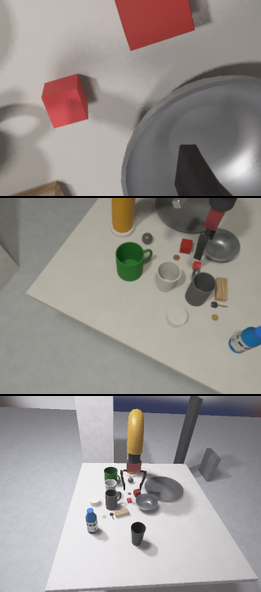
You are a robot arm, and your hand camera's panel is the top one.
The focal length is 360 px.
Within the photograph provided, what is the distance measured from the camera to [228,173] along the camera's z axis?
28.7cm

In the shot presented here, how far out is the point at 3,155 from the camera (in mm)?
267

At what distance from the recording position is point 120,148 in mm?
275

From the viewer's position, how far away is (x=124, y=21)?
0.196 metres

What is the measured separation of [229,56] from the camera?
252mm

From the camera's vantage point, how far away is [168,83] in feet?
0.839

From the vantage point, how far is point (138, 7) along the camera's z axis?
193 millimetres

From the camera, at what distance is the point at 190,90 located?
20.7 cm
